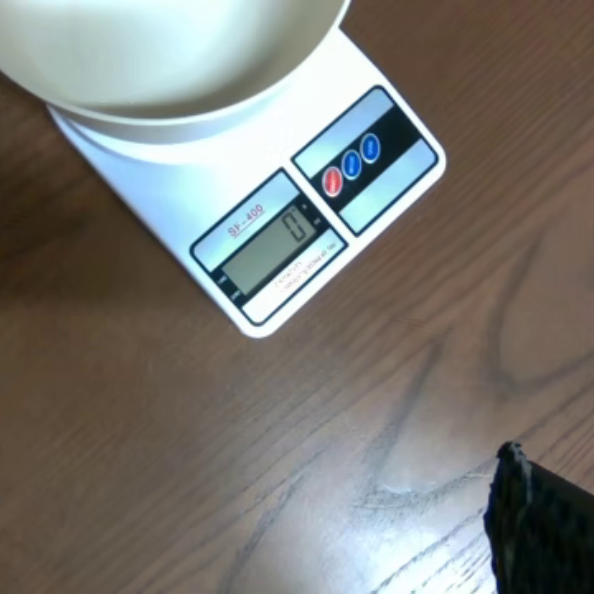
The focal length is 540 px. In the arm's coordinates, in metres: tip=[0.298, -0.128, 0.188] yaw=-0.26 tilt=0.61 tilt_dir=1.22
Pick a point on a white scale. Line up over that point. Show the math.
White scale: at (266, 200)
Going straight down, the gripper lands at: (219, 413)
Offset right in the picture ≈ 0.023 m
Offset up in the picture ≈ 0.113 m
Picture right, in the arm's axes = (cos(yaw), sin(yaw)) = (cos(-0.26), sin(-0.26)) = (0.966, -0.257)
Picture up, in the arm's axes = (-sin(yaw), cos(yaw)) = (0.257, 0.966)
Move = offset right × picture right + offset up × picture up = 0.023 × (0.966, -0.257) + 0.113 × (0.257, 0.966) = (0.051, 0.103) m
Target = tip + move = (0.298, -0.128) + (0.051, 0.103) = (0.349, -0.025) m
Distance to move = √(0.051² + 0.103²) = 0.115 m
Lined up before moving (within 0.02 m)? 0.115 ≥ 0.02, so no
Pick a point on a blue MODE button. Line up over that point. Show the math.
Blue MODE button: at (368, 142)
Going straight down, the gripper lands at: (219, 413)
Offset right in the picture ≈ 0.079 m
Offset up in the picture ≈ 0.147 m
Picture right, in the arm's axes = (cos(yaw), sin(yaw)) = (cos(-0.26), sin(-0.26)) = (0.966, -0.257)
Picture up, in the arm's axes = (-sin(yaw), cos(yaw)) = (0.257, 0.966)
Move = offset right × picture right + offset up × picture up = 0.079 × (0.966, -0.257) + 0.147 × (0.257, 0.966) = (0.114, 0.122) m
Target = tip + move = (0.298, -0.128) + (0.114, 0.122) = (0.412, -0.006) m
Distance to move = √(0.114² + 0.122²) = 0.167 m
Lined up before moving (within 0.02 m)? 0.167 ≥ 0.02, so no
